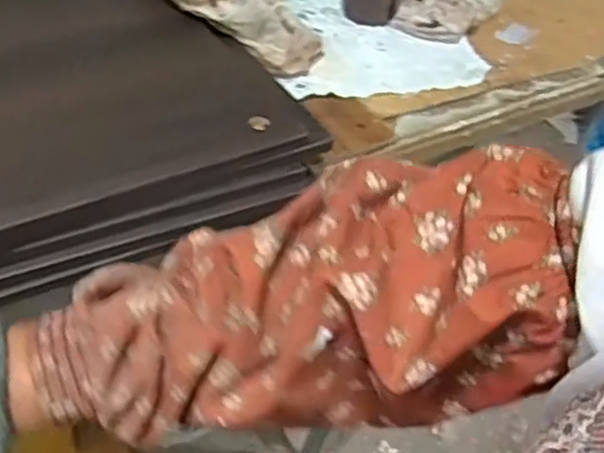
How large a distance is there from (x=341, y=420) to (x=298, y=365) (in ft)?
0.228

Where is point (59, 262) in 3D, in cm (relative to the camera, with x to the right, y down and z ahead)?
(-16.4, 2.5, 46.0)

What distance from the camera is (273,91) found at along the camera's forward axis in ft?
1.882

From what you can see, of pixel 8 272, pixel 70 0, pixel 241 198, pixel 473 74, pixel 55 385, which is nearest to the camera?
pixel 55 385

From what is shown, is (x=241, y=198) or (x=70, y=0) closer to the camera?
(x=241, y=198)

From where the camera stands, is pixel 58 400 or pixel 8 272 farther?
pixel 8 272

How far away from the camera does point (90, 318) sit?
303 millimetres

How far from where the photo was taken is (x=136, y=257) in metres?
0.491

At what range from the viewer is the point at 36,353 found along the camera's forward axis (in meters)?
0.308

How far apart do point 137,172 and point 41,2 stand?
22.1cm

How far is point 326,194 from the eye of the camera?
0.332m

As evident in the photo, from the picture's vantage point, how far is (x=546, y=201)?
27.3cm

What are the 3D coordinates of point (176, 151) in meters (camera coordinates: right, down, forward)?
(-0.092, -0.053, 0.507)

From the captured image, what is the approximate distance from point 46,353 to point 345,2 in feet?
1.871

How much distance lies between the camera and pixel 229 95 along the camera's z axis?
553 mm

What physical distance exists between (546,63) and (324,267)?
62.0 centimetres

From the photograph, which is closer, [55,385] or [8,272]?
[55,385]

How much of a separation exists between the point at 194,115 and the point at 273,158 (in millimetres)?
67

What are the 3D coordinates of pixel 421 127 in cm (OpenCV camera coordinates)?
(11.0, -9.1, 69.0)

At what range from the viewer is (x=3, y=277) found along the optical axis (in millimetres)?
439

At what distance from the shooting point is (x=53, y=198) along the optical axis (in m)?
0.448

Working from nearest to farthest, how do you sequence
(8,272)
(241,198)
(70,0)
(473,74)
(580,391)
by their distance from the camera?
(580,391) < (8,272) < (241,198) < (70,0) < (473,74)

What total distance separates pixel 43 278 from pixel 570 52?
25.50 inches
